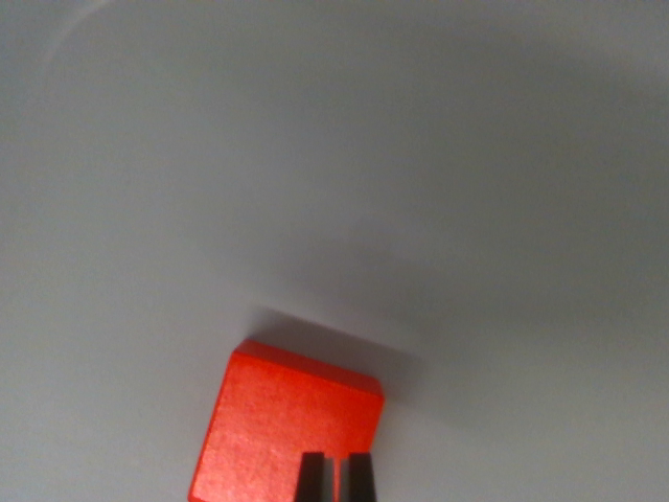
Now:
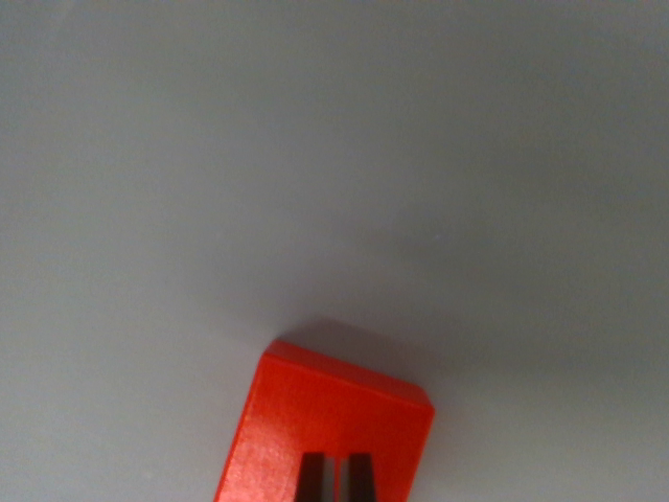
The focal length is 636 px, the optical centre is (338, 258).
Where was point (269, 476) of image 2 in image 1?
[240, 459]
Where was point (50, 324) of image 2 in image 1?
[42, 329]
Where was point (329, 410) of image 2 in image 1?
[292, 400]
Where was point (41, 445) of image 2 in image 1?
[35, 437]
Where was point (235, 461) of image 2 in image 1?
[210, 447]
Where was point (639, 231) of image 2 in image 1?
[563, 237]
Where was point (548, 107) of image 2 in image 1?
[482, 129]
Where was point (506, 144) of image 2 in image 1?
[447, 162]
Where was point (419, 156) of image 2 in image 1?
[370, 173]
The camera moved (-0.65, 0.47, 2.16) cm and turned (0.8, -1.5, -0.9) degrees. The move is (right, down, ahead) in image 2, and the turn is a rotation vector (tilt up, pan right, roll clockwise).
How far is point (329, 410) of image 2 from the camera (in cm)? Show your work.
Same point in image 1: (292, 400)
Lens distortion: small
Without the rotation = (292, 400) rotated by (-0.8, 1.5, 0.9) degrees = (306, 409)
Shift in x = 306 − 329 = -23 px
Pixels from centre = 306 − 338 = -32 px
Depth = (focal length × move right − pixels from centre × move ahead) ÷ shift = (636 × (-0.65) − (-32) × 2.16) ÷ (-23) = (-413.4 − (-69.12)) ÷ (-23) = -344.28 ÷ (-23) = 15.0 cm
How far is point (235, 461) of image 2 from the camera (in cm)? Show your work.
Same point in image 1: (210, 447)
Lens distortion: small
Without the rotation = (210, 447) rotated by (-0.8, 1.5, 0.9) degrees = (224, 454)
Shift in x = 224 − 235 = -11 px
Pixels from centre = 224 − 338 = -114 px
Depth = (focal length × move right − pixels from centre × move ahead) ÷ shift = (636 × (-0.65) − (-114) × 2.16) ÷ (-11) = (-413.4 − (-246.24)) ÷ (-11) = -167.16 ÷ (-11) = 15.2 cm
